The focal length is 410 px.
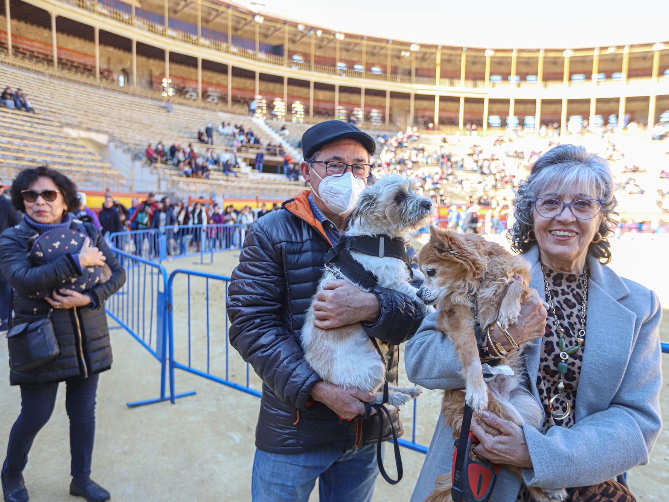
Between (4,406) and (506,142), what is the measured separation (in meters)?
38.3

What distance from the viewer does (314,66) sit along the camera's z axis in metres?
39.3

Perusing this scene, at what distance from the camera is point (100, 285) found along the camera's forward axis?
2.93 meters

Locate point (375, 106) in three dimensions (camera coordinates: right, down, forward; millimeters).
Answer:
(4302, -14945, 42583)

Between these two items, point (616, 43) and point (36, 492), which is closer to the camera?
point (36, 492)

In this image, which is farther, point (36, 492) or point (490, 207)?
point (490, 207)

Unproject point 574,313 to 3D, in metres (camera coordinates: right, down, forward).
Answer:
(0.94, 0.24, 1.58)

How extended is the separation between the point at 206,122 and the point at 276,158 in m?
6.05

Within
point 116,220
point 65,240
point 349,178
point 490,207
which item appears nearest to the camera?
point 349,178

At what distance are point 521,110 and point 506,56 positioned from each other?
219 inches

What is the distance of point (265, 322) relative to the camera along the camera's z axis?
1.76 m

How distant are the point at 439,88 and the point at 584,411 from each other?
145ft

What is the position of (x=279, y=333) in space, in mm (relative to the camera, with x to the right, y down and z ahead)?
(-234, 350, 1765)

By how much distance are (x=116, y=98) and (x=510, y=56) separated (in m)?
35.1

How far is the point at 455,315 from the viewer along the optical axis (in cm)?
159

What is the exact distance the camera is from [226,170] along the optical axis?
2306cm

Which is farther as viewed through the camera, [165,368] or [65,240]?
[165,368]

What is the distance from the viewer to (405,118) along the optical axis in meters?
43.2

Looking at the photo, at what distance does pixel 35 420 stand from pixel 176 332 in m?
3.41

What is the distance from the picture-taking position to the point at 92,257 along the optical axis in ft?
9.28

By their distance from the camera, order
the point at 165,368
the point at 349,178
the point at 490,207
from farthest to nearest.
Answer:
the point at 490,207 → the point at 165,368 → the point at 349,178

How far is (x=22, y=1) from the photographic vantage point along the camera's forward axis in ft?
85.2

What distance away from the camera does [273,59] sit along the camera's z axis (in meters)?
37.4
